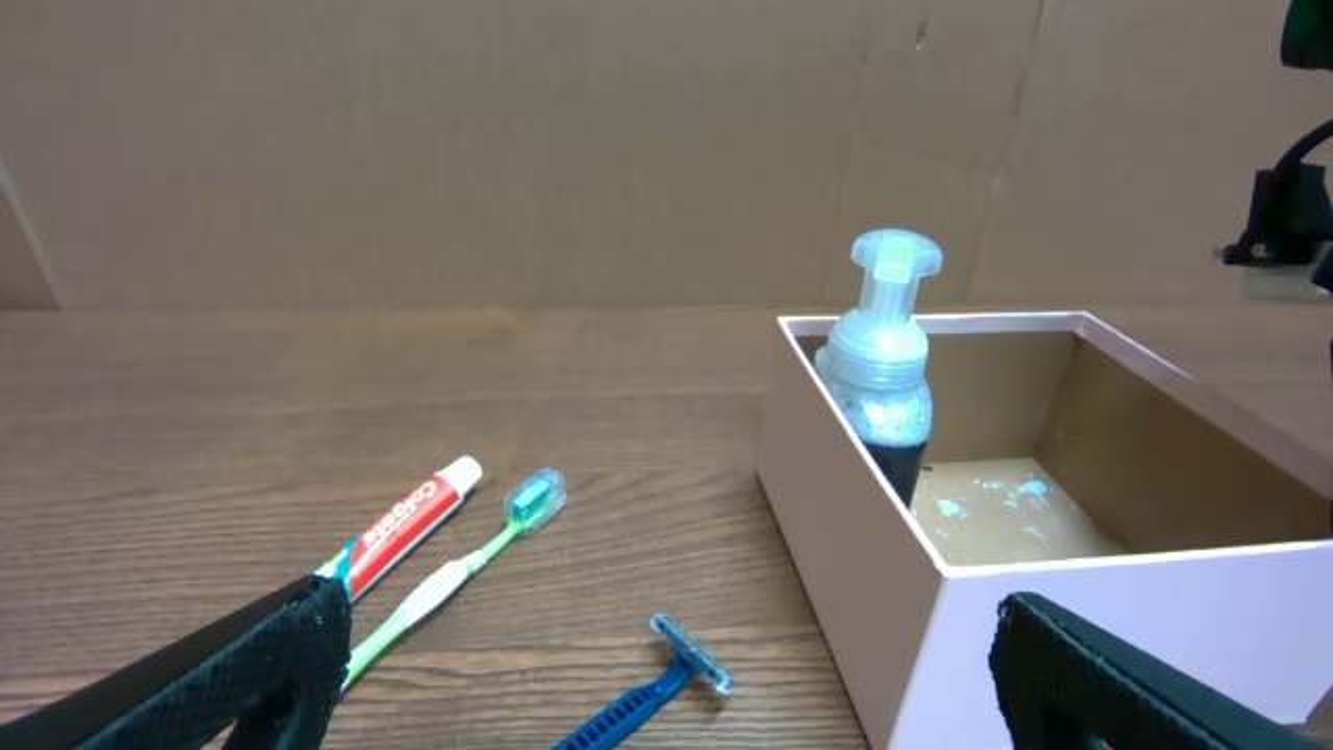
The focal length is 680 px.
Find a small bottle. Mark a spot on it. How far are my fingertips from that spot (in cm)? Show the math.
Where the fingertips would meet: at (663, 617), depth ~ 9.5 cm
Small bottle: at (871, 357), depth ~ 27.7 cm
Forward = object depth - fingertip depth = 27.7 - 9.5 = 18.2 cm
Right of the fingertips ~ 8.4 cm
Down from the fingertips ~ -4.2 cm
Total distance = sqrt(forward**2 + right**2 + down**2) = sqrt(18.2**2 + 8.4**2 + (-4.2)**2) = 20.5 cm
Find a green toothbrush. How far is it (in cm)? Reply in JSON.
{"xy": [534, 501], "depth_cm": 35.1}
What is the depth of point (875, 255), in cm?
26.4
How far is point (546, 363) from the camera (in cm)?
51.9
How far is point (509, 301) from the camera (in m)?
0.61
